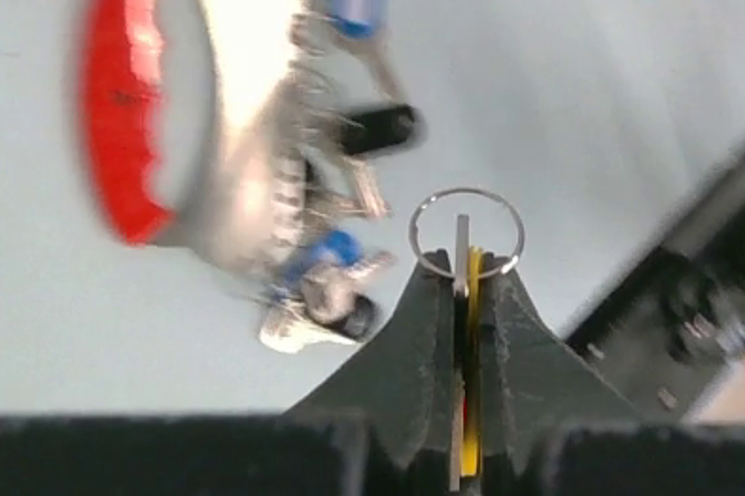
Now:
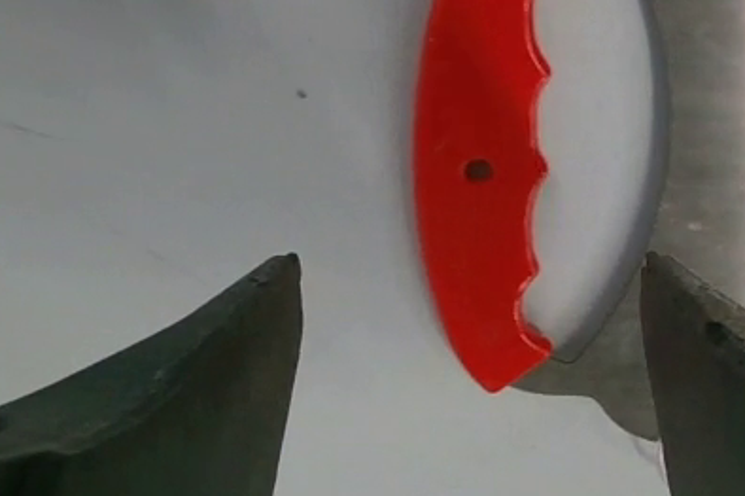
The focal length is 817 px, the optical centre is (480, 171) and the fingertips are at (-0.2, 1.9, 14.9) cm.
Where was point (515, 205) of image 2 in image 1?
[145, 118]
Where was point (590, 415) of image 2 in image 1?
[189, 261]
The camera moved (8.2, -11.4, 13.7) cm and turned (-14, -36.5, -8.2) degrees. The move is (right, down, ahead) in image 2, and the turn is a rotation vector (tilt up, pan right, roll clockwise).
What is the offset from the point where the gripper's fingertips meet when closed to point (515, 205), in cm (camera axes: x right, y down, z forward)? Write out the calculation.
In image 1: (145, 118)
Lens distortion: small
With the camera's turn undone = (145, 118) rotated by (14, 36.5, 8.2) degrees = (711, -99)
Parallax in y = -99 - 205 = -304 px
Pixels from centre = -99 - 171 = -270 px
Depth = (focal length * move down - pixels from centre * move ahead) / parallax = (817 * (-11.4) - (-270) * 13.7) / (-304) = (-9313.8 - (-3699)) / (-304) = -5614.8 / (-304) = 18.5 cm
Right of the camera = (x - centre x) * depth / focal length = (515 - 480) * 18.5 / 817 = 0.8 cm
Down from the camera = (y - centre y) * depth / focal length = (205 - 171) * 18.5 / 817 = 0.8 cm
Offset = (right, down, depth) - fingertips = (0.8, 0.8, 18.5) - (-0.2, 1.9, 14.9) = (1.0, -1.1, 3.6) cm
Between the fingers? no
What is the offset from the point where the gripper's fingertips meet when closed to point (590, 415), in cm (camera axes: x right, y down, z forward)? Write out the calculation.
In image 1: (189, 261)
Lens distortion: small
With the camera's turn undone = (189, 261) rotated by (14, 36.5, 8.2) degrees = (734, 50)
Parallax in y = 50 - 415 = -365 px
Pixels from centre = 50 - 171 = -121 px
Depth = (focal length * move down - pixels from centre * move ahead) / parallax = (817 * (-11.4) - (-121) * 13.7) / (-365) = (-9313.8 - (-1657.7)) / (-365) = -7656.1 / (-365) = 21.0 cm
Right of the camera = (x - centre x) * depth / focal length = (590 - 480) * 21.0 / 817 = 2.8 cm
Down from the camera = (y - centre y) * depth / focal length = (415 - 171) * 21.0 / 817 = 6.3 cm
Offset = (right, down, depth) - fingertips = (2.8, 6.3, 21.0) - (-0.2, 1.9, 14.9) = (3.0, 4.4, 6.1) cm
Between the fingers? no
